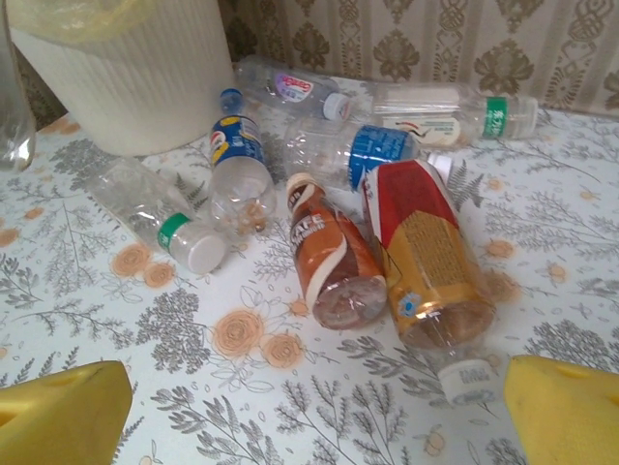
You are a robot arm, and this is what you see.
the brown-labelled bottle at [334, 257] z distance from camera = 26 cm
distance camera to the point at [300, 152] = 36 cm
greater camera distance (the point at [347, 36], the point at [495, 199]) = the point at [347, 36]
more remote of the point at [585, 433] and the point at [141, 371] = the point at [141, 371]
straight-line distance the point at [300, 152] to the brown-labelled bottle at [334, 257] = 14 cm
proximity winner the point at [593, 379] vs the point at [346, 248] = the point at [593, 379]
